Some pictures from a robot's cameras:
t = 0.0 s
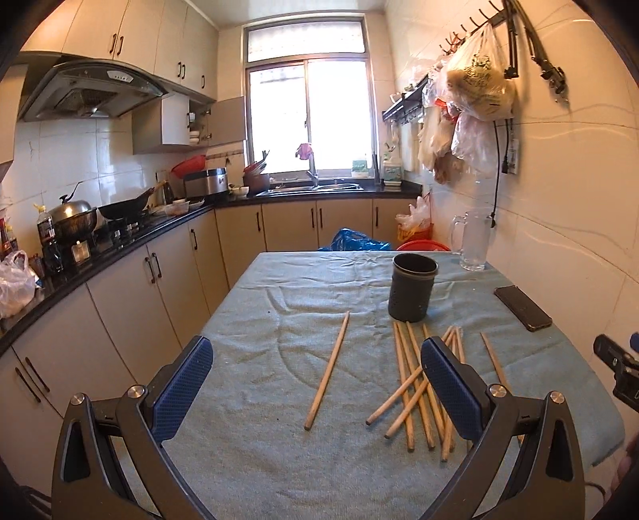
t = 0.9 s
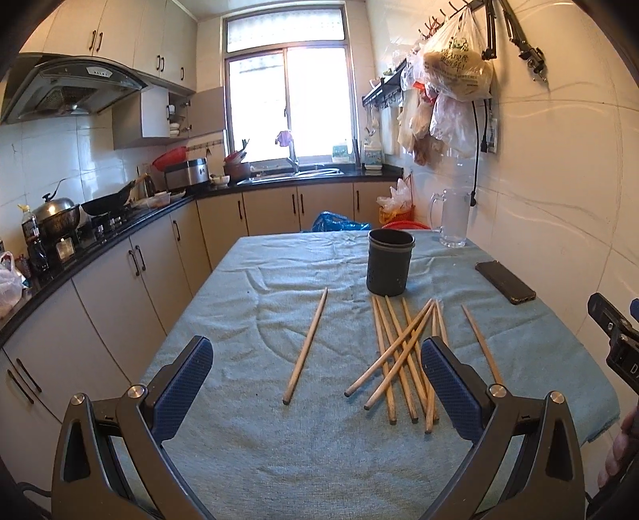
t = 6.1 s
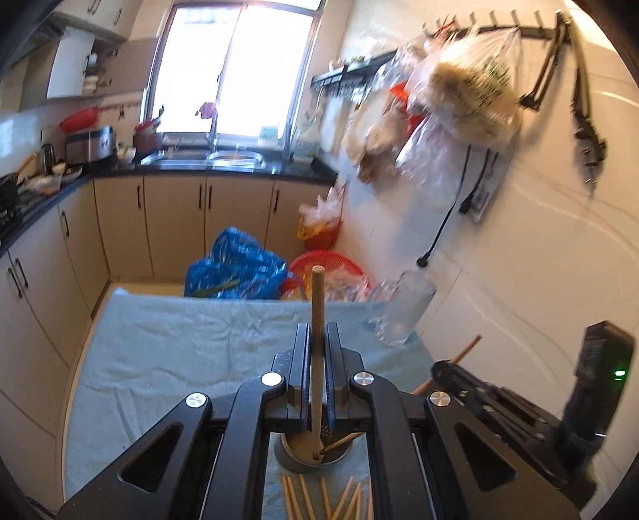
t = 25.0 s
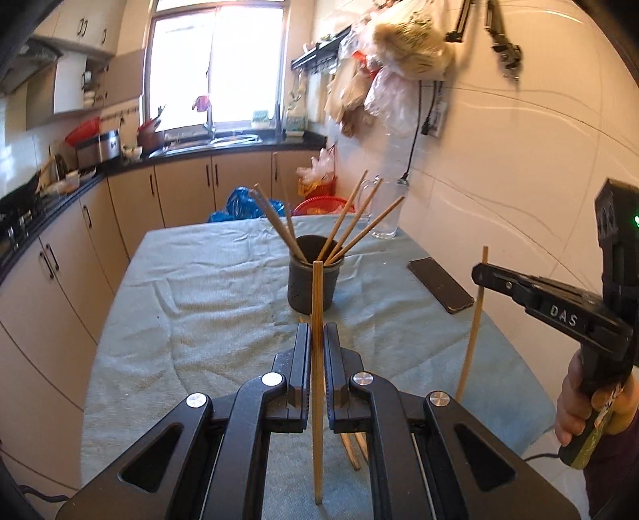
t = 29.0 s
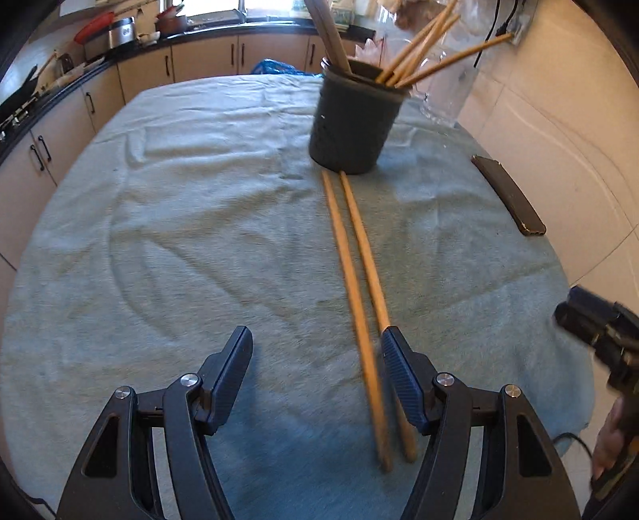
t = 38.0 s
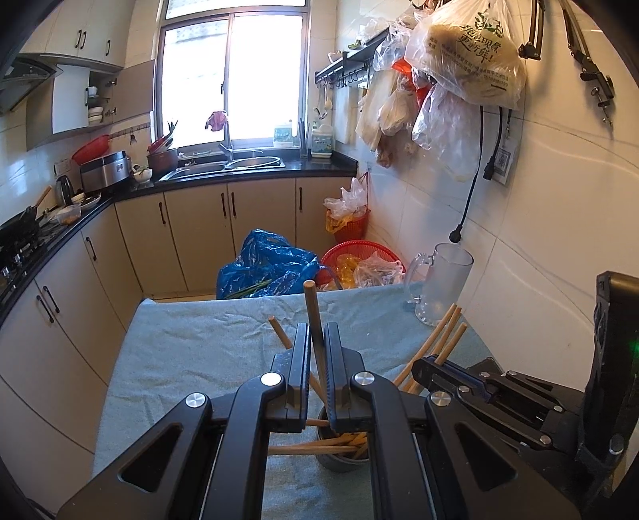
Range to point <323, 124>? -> 1.454 m, roughly.
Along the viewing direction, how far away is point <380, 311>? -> I'd say 0.483 m.
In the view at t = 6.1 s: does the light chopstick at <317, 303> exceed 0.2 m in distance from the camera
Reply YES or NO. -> NO.
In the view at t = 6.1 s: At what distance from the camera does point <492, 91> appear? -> Looks like 0.290 m.
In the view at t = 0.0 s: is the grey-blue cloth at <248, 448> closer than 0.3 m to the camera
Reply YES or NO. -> YES.
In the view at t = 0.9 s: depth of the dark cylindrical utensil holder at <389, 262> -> Roughly 0.389 m.
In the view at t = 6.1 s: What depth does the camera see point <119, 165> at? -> The camera is 0.962 m from point <119, 165>.
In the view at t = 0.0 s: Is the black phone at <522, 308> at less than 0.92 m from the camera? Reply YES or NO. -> YES.
